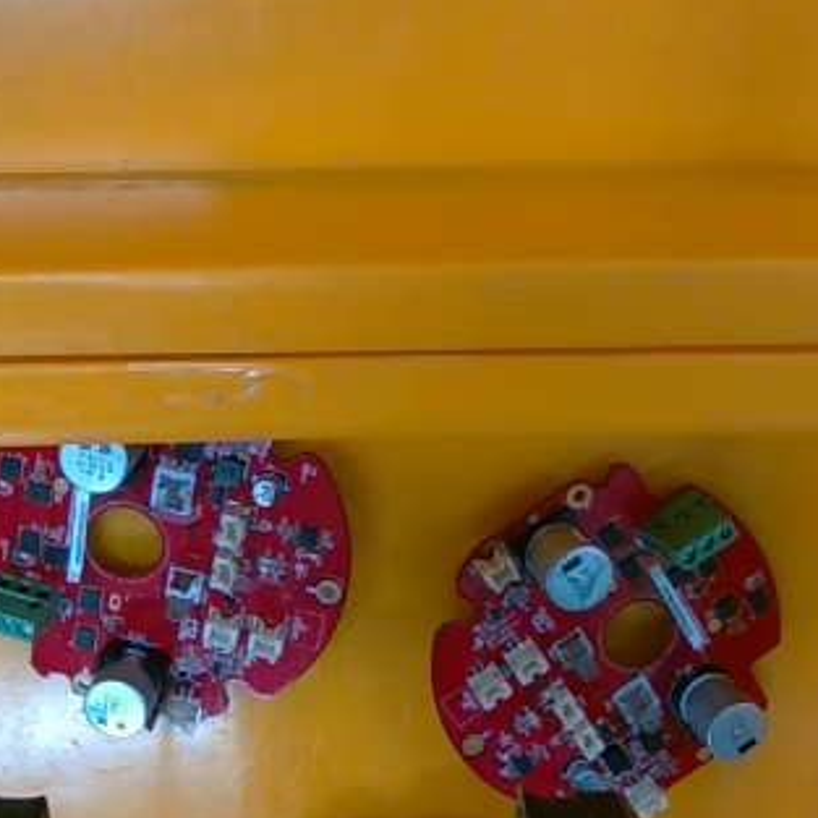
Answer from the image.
true width of the green connector at pixel [693, 529] = 1.8 cm
depth reading for the green connector at pixel [693, 529] = 24.1 cm
